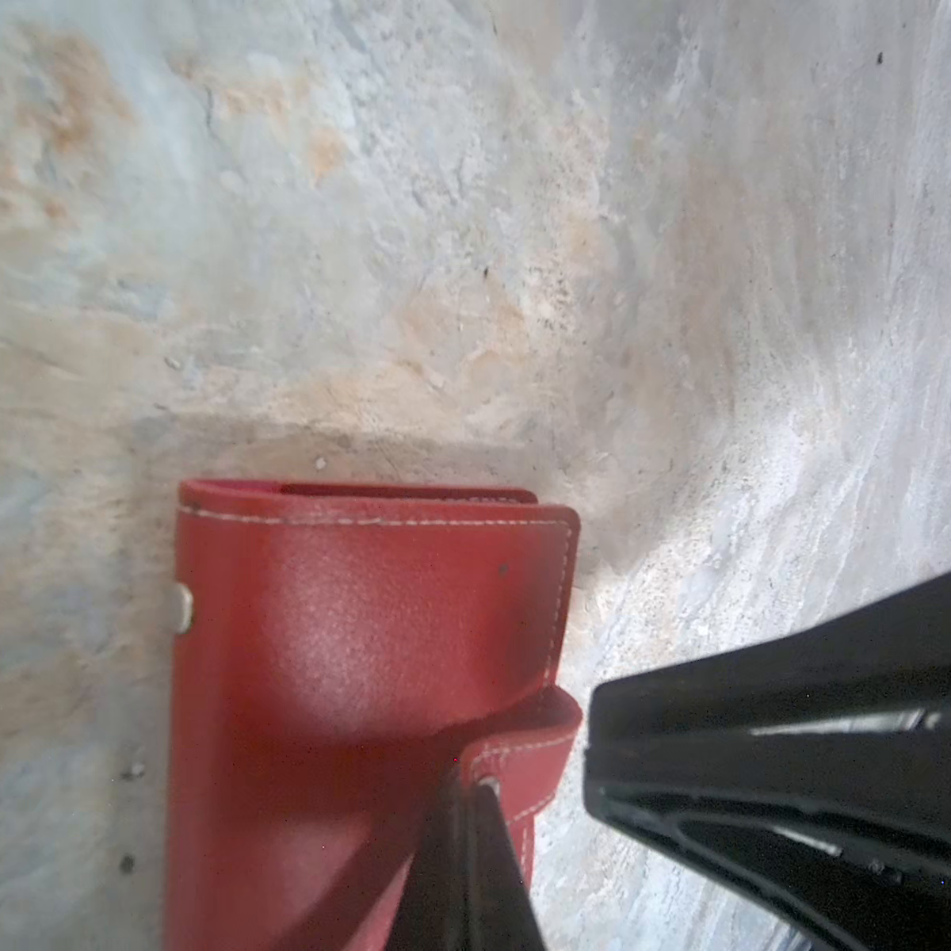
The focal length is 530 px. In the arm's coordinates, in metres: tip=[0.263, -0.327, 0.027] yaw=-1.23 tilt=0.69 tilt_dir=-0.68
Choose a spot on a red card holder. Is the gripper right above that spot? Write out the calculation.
Red card holder: at (367, 648)
Where the gripper would land: (430, 788)
Error right in the image ≈ -0.012 m
Error up in the image ≈ 0.028 m
Image right, in the arm's axes = (cos(yaw), sin(yaw)) = (cos(-1.23), sin(-1.23)) = (0.334, -0.942)
Image up, in the arm's axes = (-sin(yaw), cos(yaw)) = (0.942, 0.334)
Move = error right × image right + error up × image up = -0.012 × (0.334, -0.942) + 0.028 × (0.942, 0.334) = (0.022, 0.021) m
Target = tip + move = (0.263, -0.327) + (0.022, 0.021) = (0.285, -0.306) m
Length of the move = √(0.022² + 0.021²) = 0.030 m
Lined up (within 0.02 m)? 0.030 ≥ 0.02, so no
